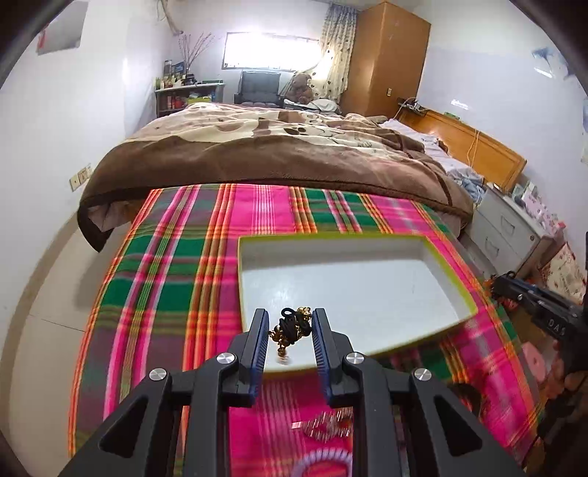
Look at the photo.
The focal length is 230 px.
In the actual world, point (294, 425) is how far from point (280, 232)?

24.2cm

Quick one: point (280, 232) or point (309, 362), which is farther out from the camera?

point (280, 232)

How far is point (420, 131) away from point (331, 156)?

153.9cm

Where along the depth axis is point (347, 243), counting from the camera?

28.4cm

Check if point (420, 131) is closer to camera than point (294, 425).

nope

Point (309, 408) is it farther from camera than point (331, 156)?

nope

